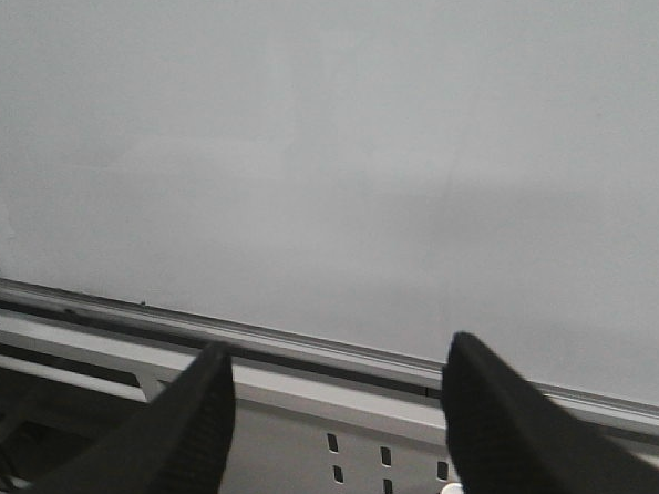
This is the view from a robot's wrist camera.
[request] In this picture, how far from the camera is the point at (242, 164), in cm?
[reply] That's 27.2 cm.
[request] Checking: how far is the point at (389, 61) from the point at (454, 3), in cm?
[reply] Just about 3.3 cm.
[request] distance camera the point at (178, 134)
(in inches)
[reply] It's about 10.8 in away.
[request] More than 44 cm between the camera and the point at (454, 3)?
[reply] No.
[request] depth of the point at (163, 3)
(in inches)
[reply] Maybe 9.1 in.
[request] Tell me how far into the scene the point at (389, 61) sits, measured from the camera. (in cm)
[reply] It's about 21.4 cm away.
